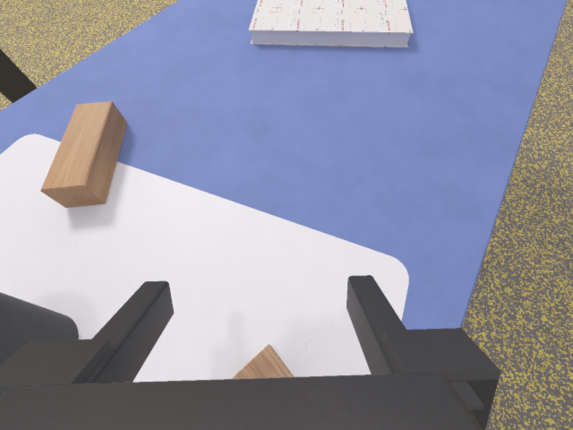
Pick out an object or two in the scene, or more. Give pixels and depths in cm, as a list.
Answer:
- block [86, 156]: 23.1 cm
- book [331, 22]: 34.2 cm

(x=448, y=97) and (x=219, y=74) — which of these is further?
(x=219, y=74)

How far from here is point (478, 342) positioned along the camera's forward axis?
2.425 ft

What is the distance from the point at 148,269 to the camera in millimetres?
210

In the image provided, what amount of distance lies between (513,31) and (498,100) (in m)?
0.147

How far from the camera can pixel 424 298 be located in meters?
0.192

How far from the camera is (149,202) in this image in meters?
0.240

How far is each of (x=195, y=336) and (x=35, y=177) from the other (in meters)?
0.229

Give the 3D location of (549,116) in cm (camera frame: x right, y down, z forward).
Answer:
(111.7, -41.7, 113.7)

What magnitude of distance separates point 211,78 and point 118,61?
13.5 centimetres

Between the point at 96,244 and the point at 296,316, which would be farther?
the point at 96,244

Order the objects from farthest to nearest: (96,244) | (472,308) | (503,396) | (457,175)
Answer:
(472,308)
(503,396)
(457,175)
(96,244)

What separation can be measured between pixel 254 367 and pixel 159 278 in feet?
0.331

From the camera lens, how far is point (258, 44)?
355mm

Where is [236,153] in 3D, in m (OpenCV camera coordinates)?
(-0.049, -0.061, 0.265)

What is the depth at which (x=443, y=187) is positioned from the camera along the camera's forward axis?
9.33 inches

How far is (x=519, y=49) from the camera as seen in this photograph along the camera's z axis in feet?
1.080

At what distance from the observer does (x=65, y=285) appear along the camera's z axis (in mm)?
207
